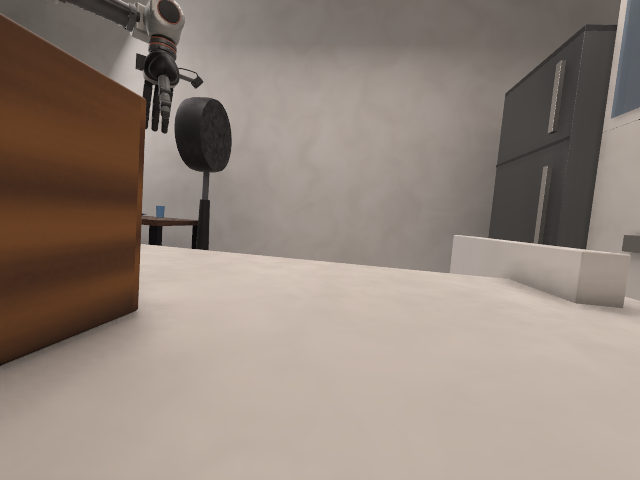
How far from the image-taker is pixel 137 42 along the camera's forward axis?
3.108 metres

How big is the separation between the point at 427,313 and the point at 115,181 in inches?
9.56

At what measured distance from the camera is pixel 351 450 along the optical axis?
0.308 feet

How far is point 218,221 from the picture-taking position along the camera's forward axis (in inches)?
122.84

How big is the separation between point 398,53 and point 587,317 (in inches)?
124.79

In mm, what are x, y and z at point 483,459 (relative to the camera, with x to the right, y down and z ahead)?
(52, 69, 95)

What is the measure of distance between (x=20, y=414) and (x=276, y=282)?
0.760ft

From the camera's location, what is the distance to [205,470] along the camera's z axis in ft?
0.270

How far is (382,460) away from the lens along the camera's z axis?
91 mm

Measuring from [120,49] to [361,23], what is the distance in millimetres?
2499

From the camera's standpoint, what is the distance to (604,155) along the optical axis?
57.34 inches

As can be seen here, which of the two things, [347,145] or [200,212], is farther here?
[347,145]

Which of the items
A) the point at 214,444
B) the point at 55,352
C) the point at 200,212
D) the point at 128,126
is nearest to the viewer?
the point at 214,444

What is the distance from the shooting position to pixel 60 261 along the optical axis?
0.145 m

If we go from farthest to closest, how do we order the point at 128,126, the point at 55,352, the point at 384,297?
1. the point at 384,297
2. the point at 128,126
3. the point at 55,352

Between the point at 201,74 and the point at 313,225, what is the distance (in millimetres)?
1917

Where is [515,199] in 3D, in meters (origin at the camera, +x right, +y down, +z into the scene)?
(1.304, -0.270, 1.999)

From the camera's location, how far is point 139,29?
715 mm

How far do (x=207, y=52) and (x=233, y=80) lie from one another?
1.296 ft

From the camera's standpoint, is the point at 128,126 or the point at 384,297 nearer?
the point at 128,126

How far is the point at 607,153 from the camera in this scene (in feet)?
4.724

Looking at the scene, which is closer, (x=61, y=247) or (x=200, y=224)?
(x=61, y=247)

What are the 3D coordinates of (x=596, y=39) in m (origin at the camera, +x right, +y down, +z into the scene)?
(1.369, -0.993, 1.483)
